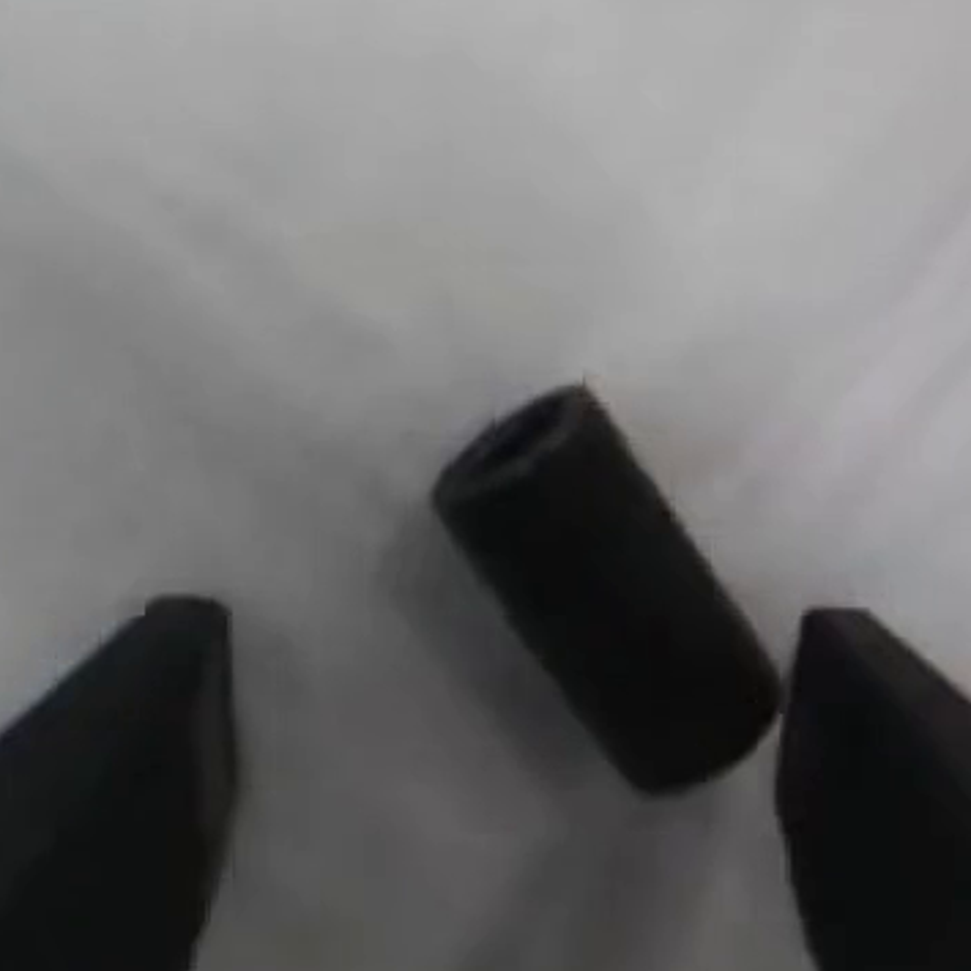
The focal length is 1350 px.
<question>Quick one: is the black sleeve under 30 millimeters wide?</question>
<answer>Yes.</answer>
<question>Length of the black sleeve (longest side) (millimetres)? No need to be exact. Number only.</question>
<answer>35</answer>
